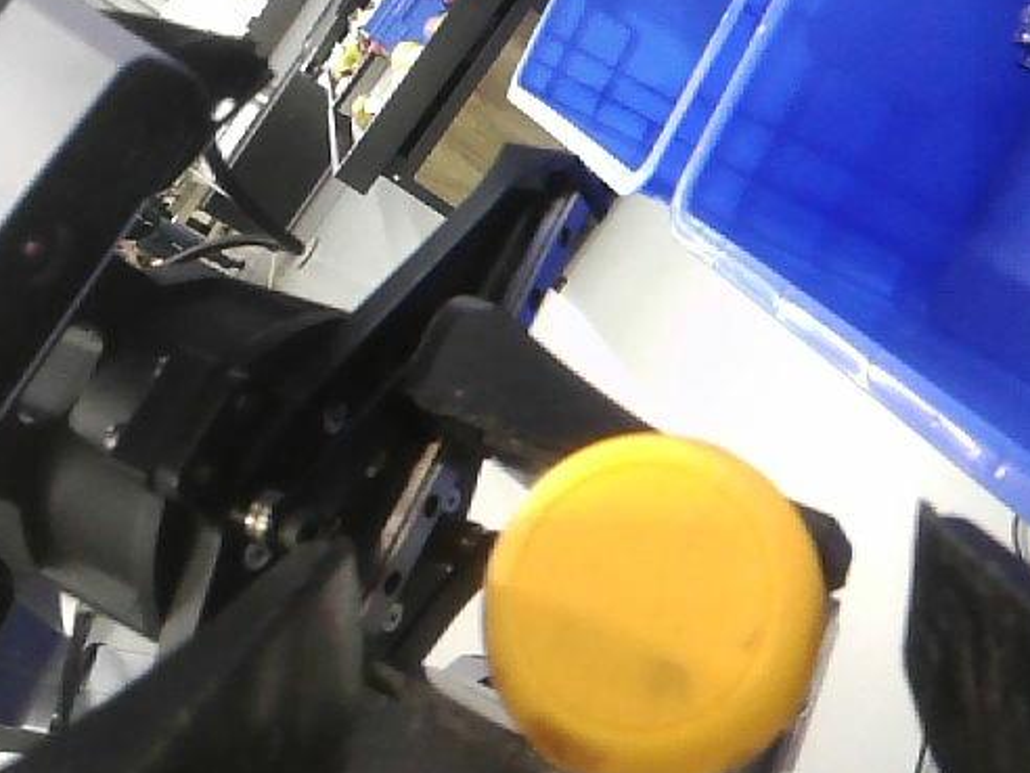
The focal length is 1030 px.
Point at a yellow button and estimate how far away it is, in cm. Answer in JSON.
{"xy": [654, 585], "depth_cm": 11.0}
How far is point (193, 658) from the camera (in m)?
0.087
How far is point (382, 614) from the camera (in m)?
0.179
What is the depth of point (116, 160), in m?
0.150
